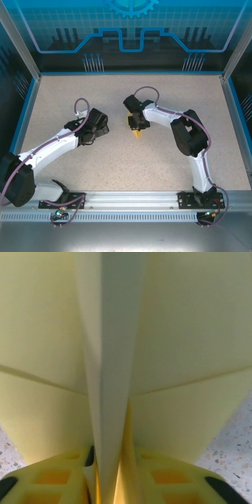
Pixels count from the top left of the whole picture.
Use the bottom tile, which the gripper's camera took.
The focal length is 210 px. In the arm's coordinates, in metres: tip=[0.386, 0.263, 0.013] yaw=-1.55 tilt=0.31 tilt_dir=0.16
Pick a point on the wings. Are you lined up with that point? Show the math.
Wings: pixel (190, 331)
Where the gripper would land: (109, 456)
Offset right in the picture ≈ 0.032 m
Offset up in the picture ≈ 0.055 m
Picture right, in the arm's axes = (cos(yaw), sin(yaw)) = (cos(-1.55), sin(-1.55)) = (0.021, -1.000)
Picture up, in the arm's axes = (-sin(yaw), cos(yaw)) = (1.000, 0.021)
Move = offset right × picture right + offset up × picture up = 0.032 × (0.021, -1.000) + 0.055 × (1.000, 0.021) = (0.056, -0.031) m
Target = tip + move = (0.386, 0.263) + (0.056, -0.031) = (0.442, 0.232) m
Length of the move = √(0.056² + (-0.031)²) = 0.064 m
Lined up (within 0.02 m)? 0.064 ≥ 0.02, so no
